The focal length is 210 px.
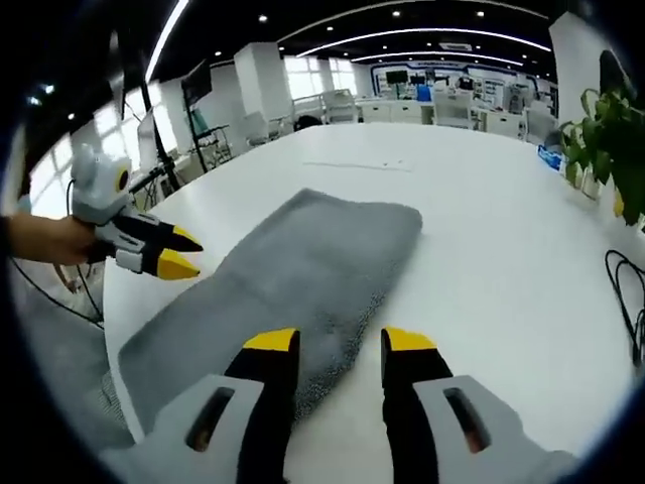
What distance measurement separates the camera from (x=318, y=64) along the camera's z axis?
4.93 m

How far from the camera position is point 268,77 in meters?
3.45

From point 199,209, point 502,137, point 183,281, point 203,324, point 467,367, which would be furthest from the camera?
point 502,137

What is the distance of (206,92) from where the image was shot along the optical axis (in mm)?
1285

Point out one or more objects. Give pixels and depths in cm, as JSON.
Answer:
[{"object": "grey towel", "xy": [292, 272], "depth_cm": 19.6}, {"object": "white table", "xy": [484, 242], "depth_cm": 20.1}]

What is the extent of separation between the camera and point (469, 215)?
0.24 metres

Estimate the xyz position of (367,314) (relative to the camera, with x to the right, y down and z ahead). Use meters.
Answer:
(0.026, 0.060, 0.153)

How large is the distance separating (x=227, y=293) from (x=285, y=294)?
64mm

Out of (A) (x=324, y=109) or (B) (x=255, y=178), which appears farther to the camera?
(A) (x=324, y=109)

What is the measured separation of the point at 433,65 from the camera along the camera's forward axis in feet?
13.90

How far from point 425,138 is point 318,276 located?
1.993ft

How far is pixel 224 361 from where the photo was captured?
0.410 feet

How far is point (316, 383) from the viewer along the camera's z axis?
0.377ft

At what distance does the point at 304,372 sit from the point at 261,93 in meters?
4.70

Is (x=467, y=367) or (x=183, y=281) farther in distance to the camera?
(x=183, y=281)

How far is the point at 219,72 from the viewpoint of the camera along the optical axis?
3400 mm

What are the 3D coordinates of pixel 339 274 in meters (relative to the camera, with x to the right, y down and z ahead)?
(0.005, 0.035, 0.185)

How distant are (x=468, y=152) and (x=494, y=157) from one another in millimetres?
77
